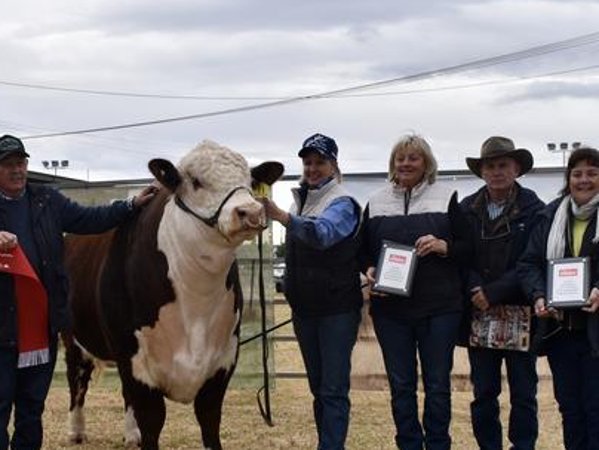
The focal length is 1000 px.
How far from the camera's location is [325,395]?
5.31 m

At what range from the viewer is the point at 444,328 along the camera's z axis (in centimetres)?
521

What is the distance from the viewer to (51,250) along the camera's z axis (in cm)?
523

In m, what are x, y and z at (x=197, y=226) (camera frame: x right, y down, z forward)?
(-0.52, 0.01, 5.10)

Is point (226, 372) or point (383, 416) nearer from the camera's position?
point (226, 372)

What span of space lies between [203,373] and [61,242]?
3.43 ft

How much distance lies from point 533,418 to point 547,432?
6.13 ft

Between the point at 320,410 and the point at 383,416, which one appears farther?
the point at 383,416

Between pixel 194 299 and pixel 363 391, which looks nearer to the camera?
pixel 194 299

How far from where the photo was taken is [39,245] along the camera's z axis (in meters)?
5.18

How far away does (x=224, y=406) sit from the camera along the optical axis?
329 inches

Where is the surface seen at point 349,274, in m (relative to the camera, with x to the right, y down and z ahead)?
(0.26, 0.26, 5.27)

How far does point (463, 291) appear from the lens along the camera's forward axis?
5.38m

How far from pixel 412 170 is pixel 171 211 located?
131cm

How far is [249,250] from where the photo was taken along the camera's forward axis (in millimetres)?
8569

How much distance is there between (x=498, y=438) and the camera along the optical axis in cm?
558

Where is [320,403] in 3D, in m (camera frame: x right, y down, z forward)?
(0.12, 0.96, 5.43)

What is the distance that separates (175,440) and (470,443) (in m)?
2.03

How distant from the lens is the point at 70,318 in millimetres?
5309

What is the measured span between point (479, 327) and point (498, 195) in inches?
28.4

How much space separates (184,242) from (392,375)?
1.31m
